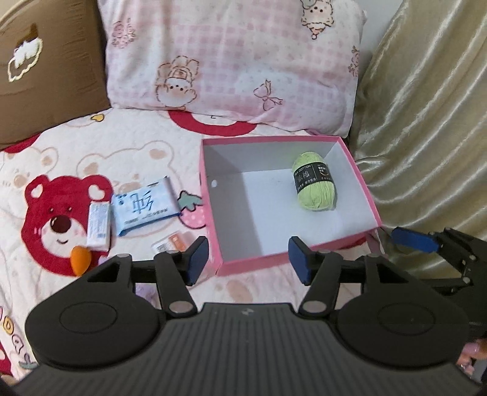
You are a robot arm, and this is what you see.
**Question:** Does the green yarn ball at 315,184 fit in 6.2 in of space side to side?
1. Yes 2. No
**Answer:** 1.

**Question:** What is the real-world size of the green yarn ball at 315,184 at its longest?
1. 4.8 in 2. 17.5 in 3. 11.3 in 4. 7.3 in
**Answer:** 1.

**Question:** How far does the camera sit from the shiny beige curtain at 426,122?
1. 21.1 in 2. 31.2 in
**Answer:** 1.

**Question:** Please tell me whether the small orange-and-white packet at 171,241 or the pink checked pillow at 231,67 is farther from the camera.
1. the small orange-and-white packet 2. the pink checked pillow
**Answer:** 2.

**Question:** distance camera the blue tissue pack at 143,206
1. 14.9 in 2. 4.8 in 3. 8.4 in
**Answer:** 1.

